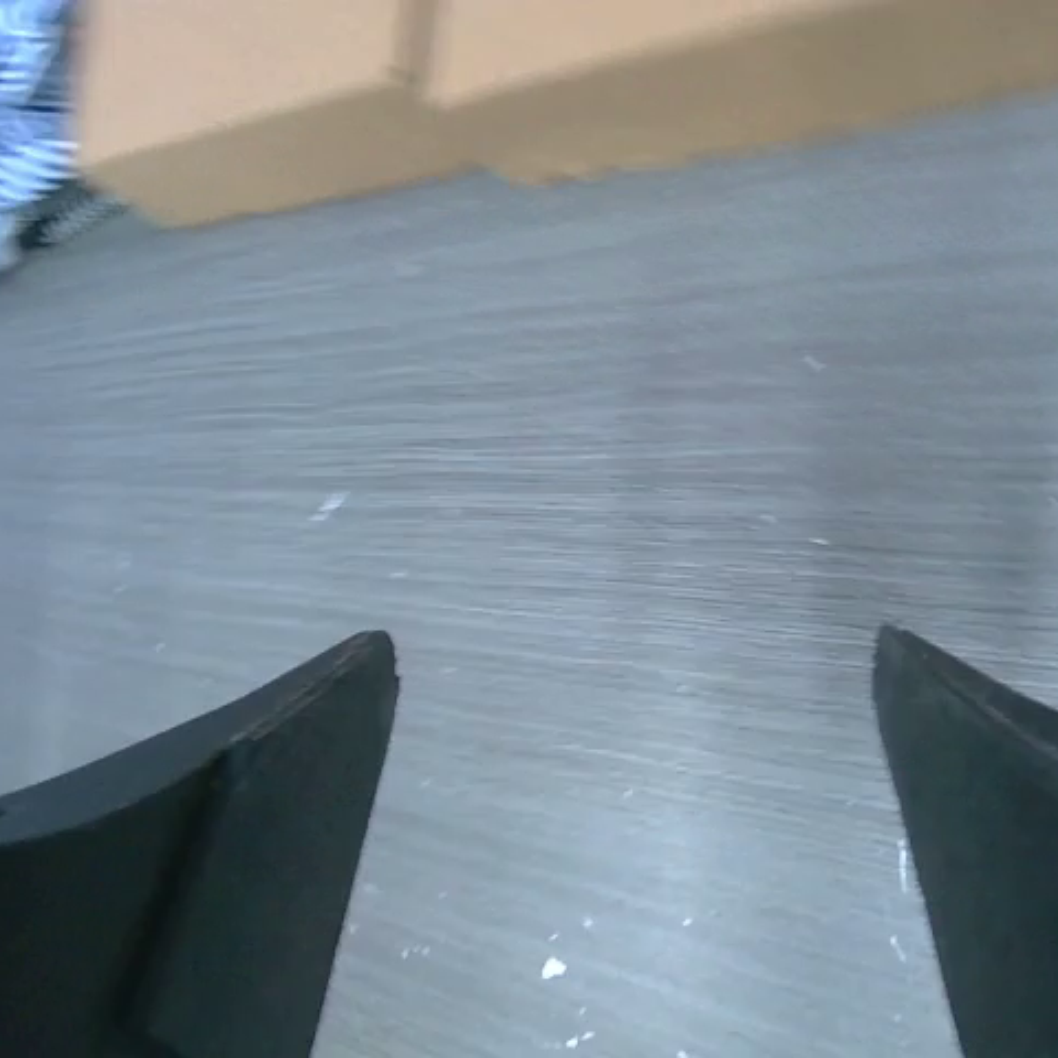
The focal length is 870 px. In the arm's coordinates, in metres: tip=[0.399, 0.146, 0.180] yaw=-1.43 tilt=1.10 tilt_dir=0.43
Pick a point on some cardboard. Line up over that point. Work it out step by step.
Cardboard: pixel (558, 87)
Where the gripper would land: (875, 652)
Offset right in the image ≈ -0.088 m
Offset up in the image ≈ 0.203 m
Image right, in the arm's axes = (cos(yaw), sin(yaw)) = (cos(-1.43), sin(-1.43)) = (0.140, -0.990)
Image up, in the arm's axes = (-sin(yaw), cos(yaw)) = (0.990, 0.140)
Move = offset right × image right + offset up × image up = -0.088 × (0.140, -0.990) + 0.203 × (0.990, 0.140) = (0.189, 0.116) m
Goal = tip + move = (0.399, 0.146) + (0.189, 0.116) = (0.588, 0.262) m
Distance to move = √(0.189² + 0.116²) = 0.222 m
Lined up before the move (within 0.02 m)? 0.222 ≥ 0.02, so no
